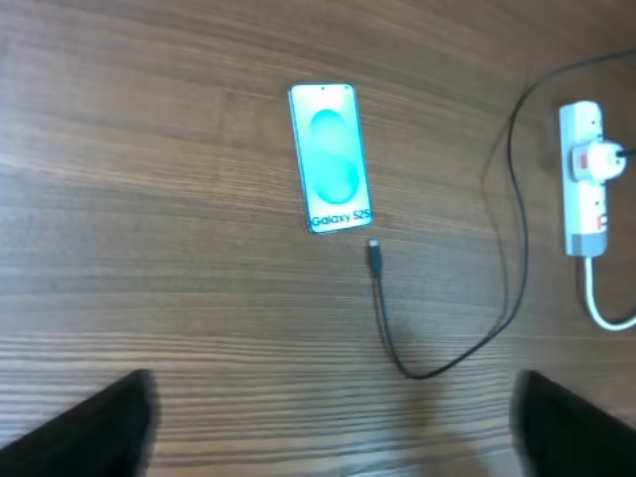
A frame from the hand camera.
The phone @ column 329, row 157 appears at a camera distance of 0.421 m.
In this image, the depth of the spot at pixel column 104, row 400 is roughly 0.077 m.
The range offset of the spot at pixel column 363, row 432 beyond the spot at pixel column 58, row 164 is 0.103 m.
The range from the camera to the spot at pixel column 321, row 343 is 0.427 m.
